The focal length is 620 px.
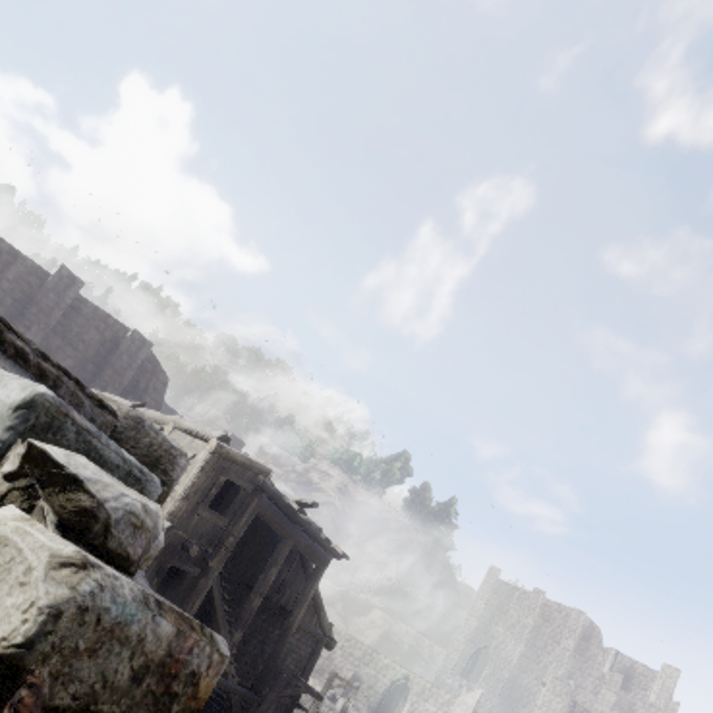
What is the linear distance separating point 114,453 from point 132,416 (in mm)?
1528

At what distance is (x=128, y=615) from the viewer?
1.69 metres

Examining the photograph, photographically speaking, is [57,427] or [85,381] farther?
[85,381]

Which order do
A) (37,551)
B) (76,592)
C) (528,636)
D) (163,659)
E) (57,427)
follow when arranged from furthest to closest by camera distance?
(528,636) > (57,427) > (163,659) > (37,551) > (76,592)

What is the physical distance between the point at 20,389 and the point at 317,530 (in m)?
17.2

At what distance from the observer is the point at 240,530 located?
688 inches

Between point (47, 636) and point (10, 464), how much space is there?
77 centimetres

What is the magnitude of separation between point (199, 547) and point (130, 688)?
16.0 metres

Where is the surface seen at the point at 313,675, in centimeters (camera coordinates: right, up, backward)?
(-330, -2472, -4425)

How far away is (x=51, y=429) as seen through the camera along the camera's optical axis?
2327mm

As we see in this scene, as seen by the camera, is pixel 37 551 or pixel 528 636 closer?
pixel 37 551

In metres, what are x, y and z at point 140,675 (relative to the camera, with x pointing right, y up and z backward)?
(-0.66, -0.98, -1.74)

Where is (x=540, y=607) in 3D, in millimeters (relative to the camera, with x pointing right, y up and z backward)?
(19006, -26613, -62312)

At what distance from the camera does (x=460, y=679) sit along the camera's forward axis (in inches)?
2271

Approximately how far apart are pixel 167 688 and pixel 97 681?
273 millimetres

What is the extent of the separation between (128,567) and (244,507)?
16.3 metres

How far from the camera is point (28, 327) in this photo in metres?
27.3

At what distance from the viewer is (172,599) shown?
16.1 meters

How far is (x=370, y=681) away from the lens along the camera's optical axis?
43.4 meters

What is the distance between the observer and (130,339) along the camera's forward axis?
30283mm

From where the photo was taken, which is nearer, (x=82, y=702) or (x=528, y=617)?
(x=82, y=702)

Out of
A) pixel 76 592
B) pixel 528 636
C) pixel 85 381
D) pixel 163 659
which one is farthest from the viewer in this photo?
pixel 528 636

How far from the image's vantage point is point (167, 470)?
424cm
